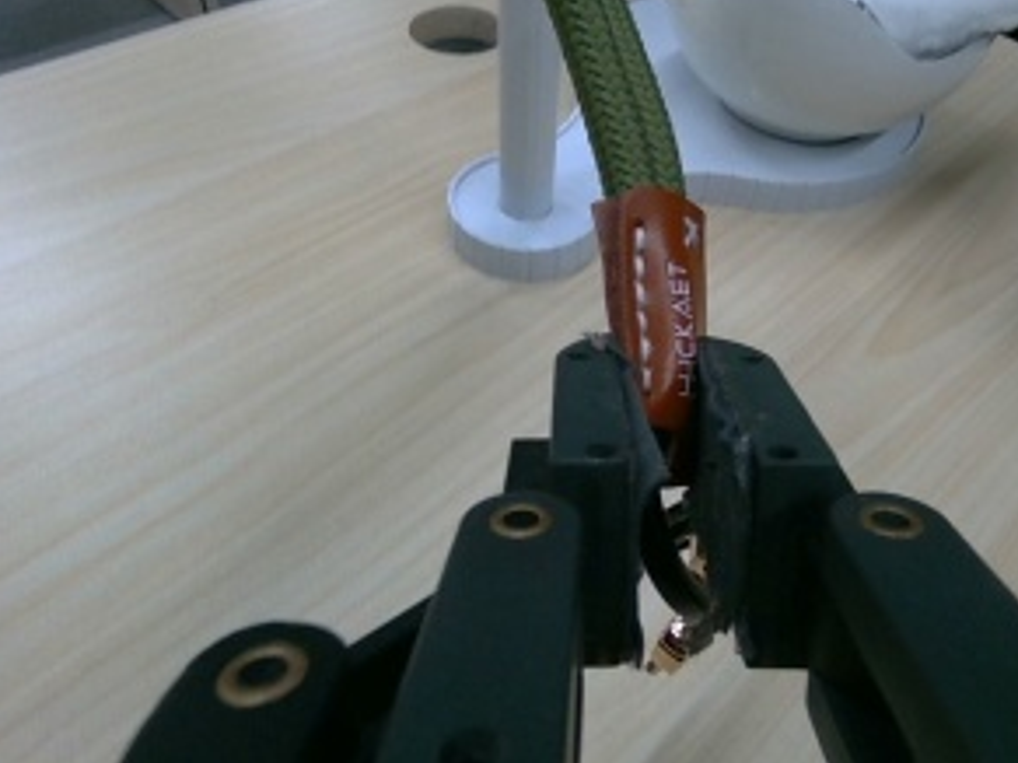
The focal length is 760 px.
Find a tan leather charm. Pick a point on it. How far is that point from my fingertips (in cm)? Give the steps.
Where the fingertips would meet: pixel (662, 397), depth ≈ 11.4 cm
Tan leather charm: pixel (652, 222), depth ≈ 9.1 cm
Ahead = object depth − fingertip depth = 9.1 − 11.4 = -2.3 cm
Right of the fingertips ≈ -0.3 cm
Down from the fingertips ≈ -2.2 cm
Distance = √(ahead² + right² + down²) = √((-2.3)² + (-0.3)² + (-2.2)²) = 3.2 cm
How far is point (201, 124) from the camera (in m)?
0.312
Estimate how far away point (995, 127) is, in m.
0.370
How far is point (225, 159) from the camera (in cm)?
29.9
